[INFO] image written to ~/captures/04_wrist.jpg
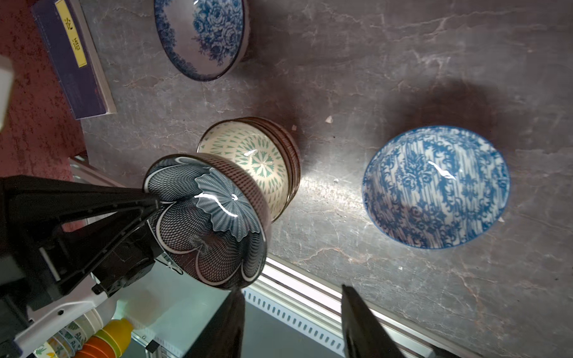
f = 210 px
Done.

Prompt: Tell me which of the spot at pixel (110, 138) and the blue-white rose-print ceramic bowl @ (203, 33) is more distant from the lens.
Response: spot at pixel (110, 138)

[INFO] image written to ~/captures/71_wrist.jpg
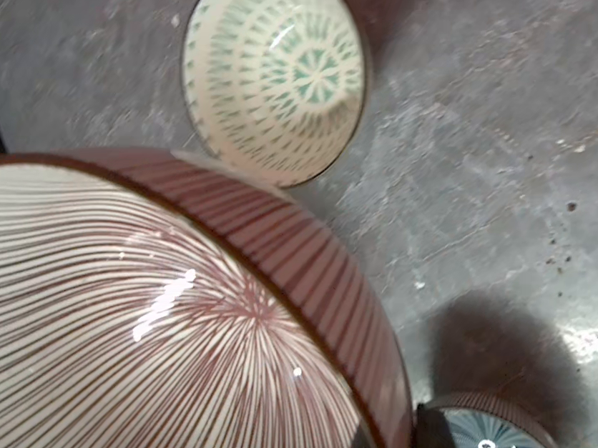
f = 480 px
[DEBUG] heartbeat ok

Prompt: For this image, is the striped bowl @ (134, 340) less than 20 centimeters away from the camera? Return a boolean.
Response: true

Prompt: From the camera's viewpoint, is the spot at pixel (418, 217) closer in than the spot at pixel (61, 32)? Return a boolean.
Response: true

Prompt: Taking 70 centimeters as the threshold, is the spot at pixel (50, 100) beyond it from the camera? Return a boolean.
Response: false

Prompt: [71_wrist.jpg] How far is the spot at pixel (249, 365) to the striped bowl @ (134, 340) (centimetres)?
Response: 3.1

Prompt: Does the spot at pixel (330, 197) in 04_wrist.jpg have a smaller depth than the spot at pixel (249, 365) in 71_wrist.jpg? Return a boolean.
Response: false

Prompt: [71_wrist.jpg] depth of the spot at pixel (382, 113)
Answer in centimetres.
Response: 29.8

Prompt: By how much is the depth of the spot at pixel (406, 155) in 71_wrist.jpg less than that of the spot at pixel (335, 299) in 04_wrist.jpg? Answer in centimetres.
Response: 6.2

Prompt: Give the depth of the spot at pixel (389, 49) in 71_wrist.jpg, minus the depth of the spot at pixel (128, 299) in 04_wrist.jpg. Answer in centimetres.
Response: -36.6

